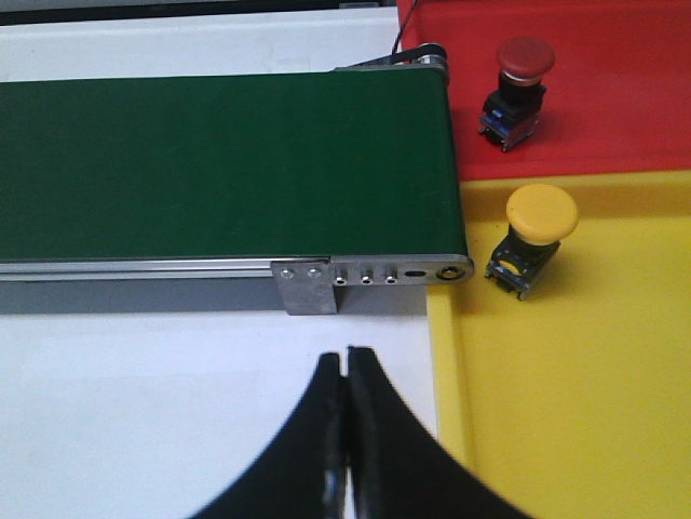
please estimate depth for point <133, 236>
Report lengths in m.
Approximately 0.309 m
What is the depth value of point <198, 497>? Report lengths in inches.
Approximately 11.9 in
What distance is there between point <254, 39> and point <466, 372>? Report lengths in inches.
Approximately 14.3 in
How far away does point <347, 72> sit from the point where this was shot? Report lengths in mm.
Approximately 370 mm
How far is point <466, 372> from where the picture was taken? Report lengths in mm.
Approximately 327 mm
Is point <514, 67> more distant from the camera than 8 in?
Yep
